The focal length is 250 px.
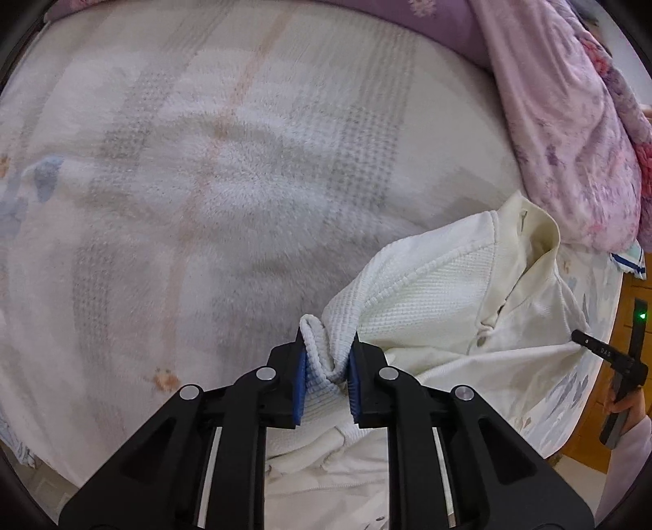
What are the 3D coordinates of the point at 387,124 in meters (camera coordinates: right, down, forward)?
(0.056, -0.129, 0.202)

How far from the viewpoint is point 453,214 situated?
22.2 centimetres

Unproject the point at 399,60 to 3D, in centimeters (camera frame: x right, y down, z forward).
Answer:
(7.9, -22.1, 19.7)

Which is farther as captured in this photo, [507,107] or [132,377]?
[507,107]

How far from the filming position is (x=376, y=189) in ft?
0.67

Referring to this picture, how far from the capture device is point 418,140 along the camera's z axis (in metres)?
0.21

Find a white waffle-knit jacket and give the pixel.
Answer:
[440,285]

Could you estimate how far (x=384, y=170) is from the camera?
0.21 meters

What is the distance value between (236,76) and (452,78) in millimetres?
244

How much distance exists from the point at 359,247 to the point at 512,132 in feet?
0.92

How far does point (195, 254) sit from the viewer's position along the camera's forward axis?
6.97 inches

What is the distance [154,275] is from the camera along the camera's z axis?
170 millimetres

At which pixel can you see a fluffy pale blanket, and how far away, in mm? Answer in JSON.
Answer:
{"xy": [228, 171], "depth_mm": 177}

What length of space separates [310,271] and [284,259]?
0.072ft

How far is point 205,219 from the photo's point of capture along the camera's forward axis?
0.18 m

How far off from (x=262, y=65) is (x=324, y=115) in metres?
0.08

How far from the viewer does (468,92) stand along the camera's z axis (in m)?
0.22

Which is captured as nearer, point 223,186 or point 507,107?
point 223,186
